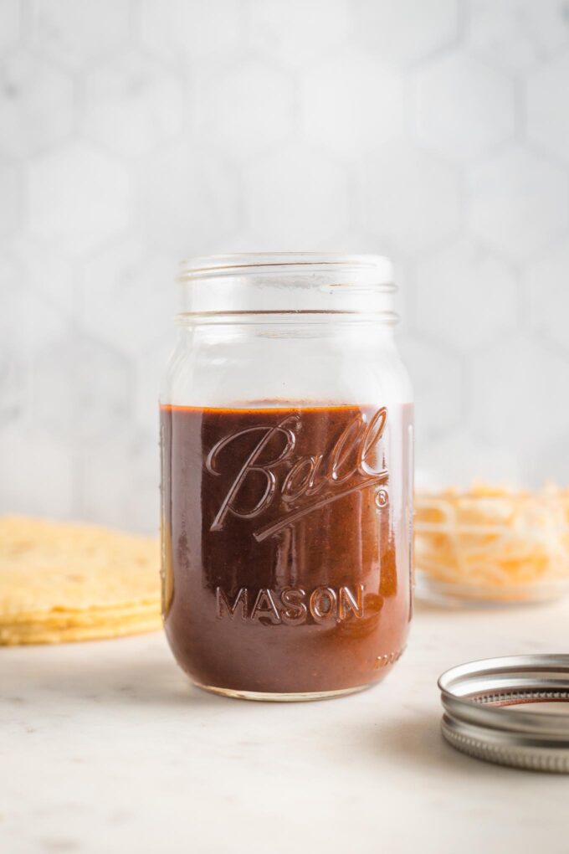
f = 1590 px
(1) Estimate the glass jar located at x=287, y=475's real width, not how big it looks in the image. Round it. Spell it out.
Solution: Eight centimetres
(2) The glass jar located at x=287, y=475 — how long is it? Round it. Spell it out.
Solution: Fourteen centimetres
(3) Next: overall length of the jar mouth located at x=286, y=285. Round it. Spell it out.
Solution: Seven centimetres
